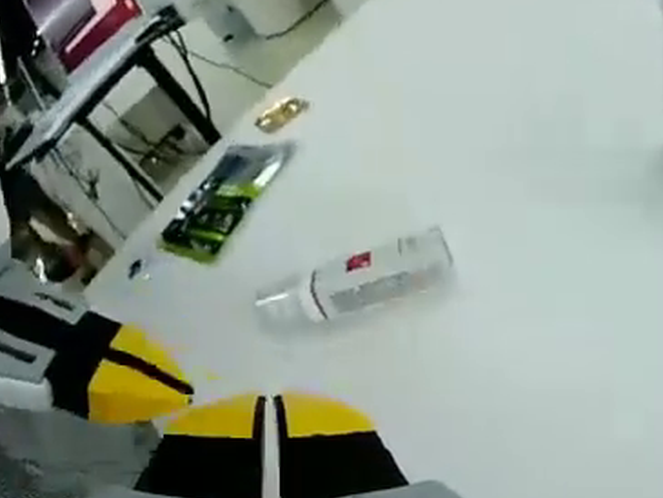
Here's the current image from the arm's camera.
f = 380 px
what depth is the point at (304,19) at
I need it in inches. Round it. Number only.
130
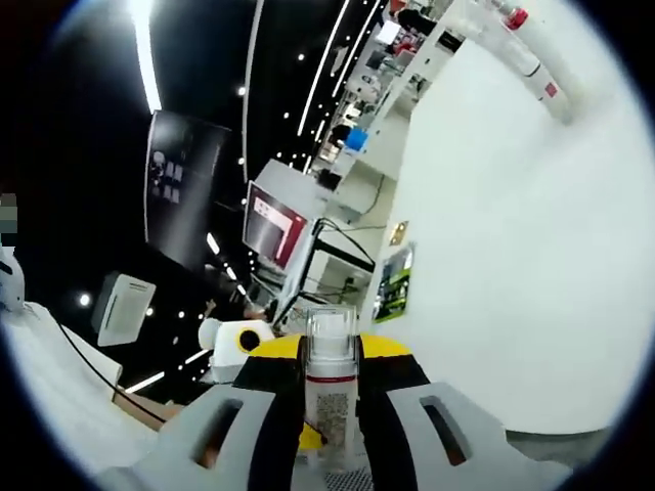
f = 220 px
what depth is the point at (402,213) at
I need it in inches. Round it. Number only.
21
